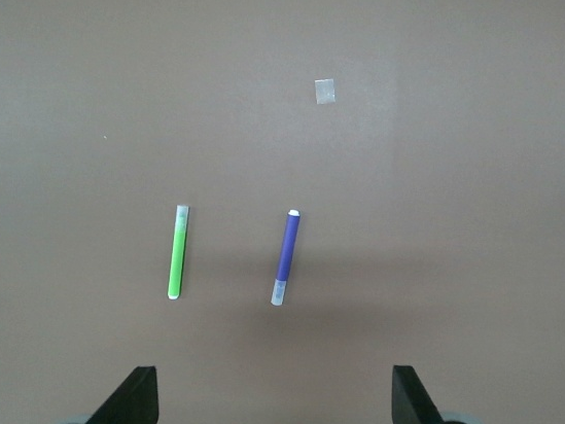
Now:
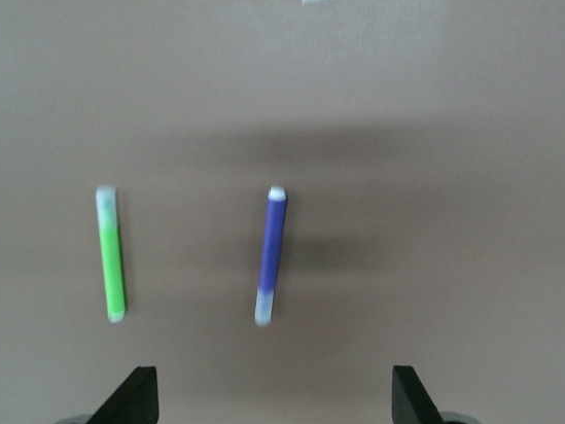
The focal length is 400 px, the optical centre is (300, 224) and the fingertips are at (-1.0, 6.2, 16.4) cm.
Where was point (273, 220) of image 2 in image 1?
[290, 229]
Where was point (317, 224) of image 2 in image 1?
[319, 239]
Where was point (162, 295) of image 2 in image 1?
[208, 282]
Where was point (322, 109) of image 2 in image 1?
[325, 163]
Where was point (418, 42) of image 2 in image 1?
[381, 128]
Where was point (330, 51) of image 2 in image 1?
[331, 130]
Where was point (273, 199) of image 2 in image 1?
[291, 214]
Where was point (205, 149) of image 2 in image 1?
[251, 185]
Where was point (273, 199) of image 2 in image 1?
[291, 215]
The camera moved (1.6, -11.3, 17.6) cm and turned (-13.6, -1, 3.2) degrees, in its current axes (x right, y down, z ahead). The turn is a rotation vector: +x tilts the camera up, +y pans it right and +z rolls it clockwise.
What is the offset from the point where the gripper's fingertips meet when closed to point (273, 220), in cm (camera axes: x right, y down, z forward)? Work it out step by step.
In image 1: (290, 229)
Lens distortion: small
Corrected for the turn = (290, 229) rotated by (13.6, 1, -3.2) degrees = (294, 133)
Parallax in y = 133 - 220 = -87 px
Pixels from centre = 133 - 224 = -91 px
Depth = (focal length * move down - pixels from centre * move ahead) / parallax = (400 * (-11.3) - (-91) * 17.6) / (-87) = (-4520 - (-1601.6)) / (-87) = -2918.4 / (-87) = 33.5 cm
Right of the camera = (x - centre x) * depth / focal length = (273 - 300) * 33.5 / 400 = -2.3 cm
Down from the camera = (y - centre y) * depth / focal length = (220 - 224) * 33.5 / 400 = -0.3 cm
From the fingertips = (right, down, depth) - fingertips = (-2.3, -0.3, 33.5) - (-1.0, 6.2, 16.4) = (-1.3, -6.5, 17.1) cm
Between the fingers? no
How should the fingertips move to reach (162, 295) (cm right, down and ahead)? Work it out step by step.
In image 1: (208, 282)
Lens distortion: small
Corrected for the turn = (208, 282) rotated by (13.6, 1, -3.2) degrees = (217, 191)
Parallax in y = 191 - 295 = -104 px
Pixels from centre = 191 - 224 = -33 px
Depth = (focal length * move down - pixels from centre * move ahead) / parallax = (400 * (-11.3) - (-33) * 17.6) / (-104) = (-4520 - (-580.8)) / (-104) = -3939.2 / (-104) = 37.9 cm
Right of the camera = (x - centre x) * depth / focal length = (162 - 300) * 37.9 / 400 = -13.1 cm
Down from the camera = (y - centre y) * depth / focal length = (295 - 224) * 37.9 / 400 = 6.7 cm
From the fingertips = (right, down, depth) - fingertips = (-13.1, 6.7, 37.9) - (-1.0, 6.2, 16.4) = (-12.1, 0.5, 21.5) cm
Between the fingers? no
